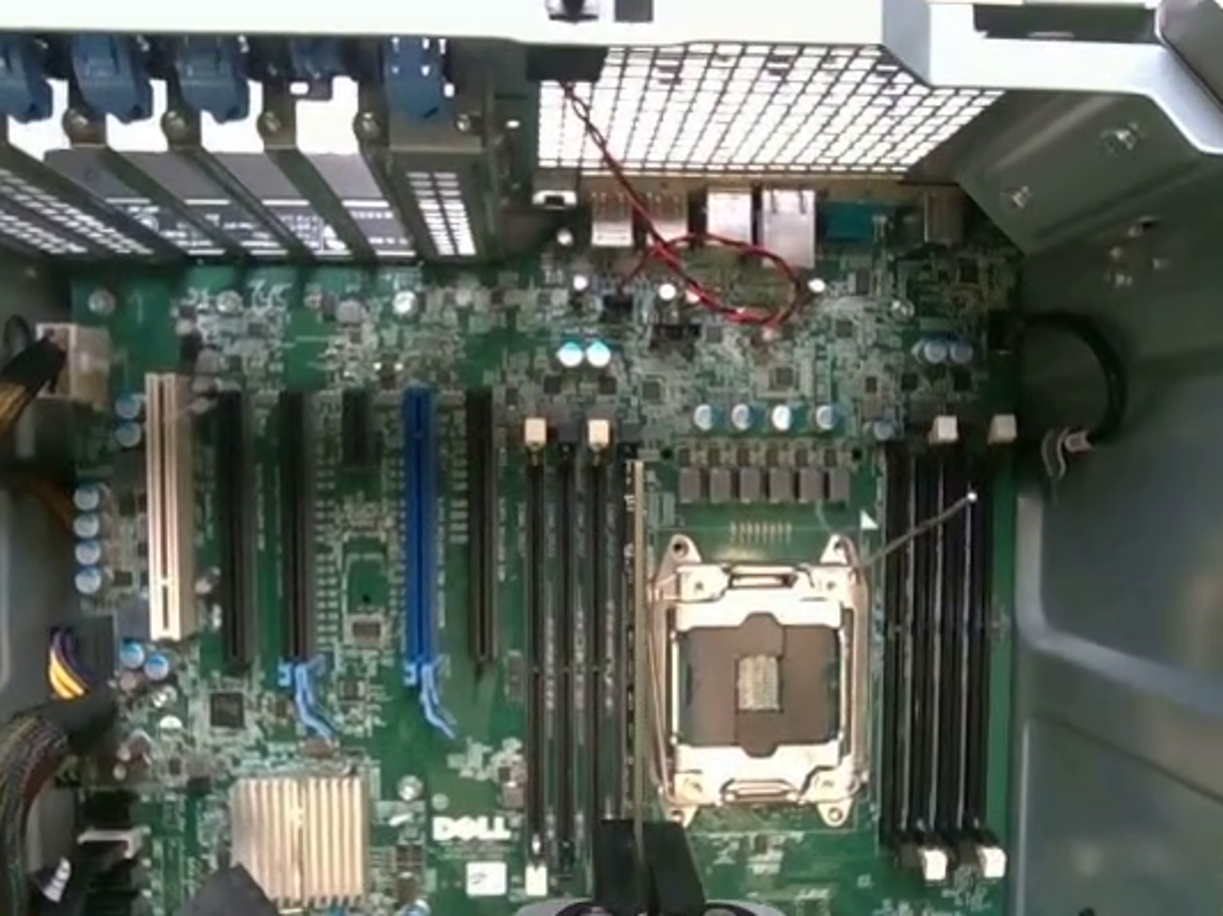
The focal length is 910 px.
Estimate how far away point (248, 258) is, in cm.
30.0
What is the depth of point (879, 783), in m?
0.320
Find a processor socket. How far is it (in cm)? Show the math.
Location: (760, 657)
Edges: (755, 805), (760, 566)
Span in the image = √((760 - 755)² + (805 - 566)²) = 239 px
True span ≈ 8.3 cm
Depth = focal length × true span / span in the image = 910 × 8.3 / 239 = 31.6 cm
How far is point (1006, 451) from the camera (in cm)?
31.0
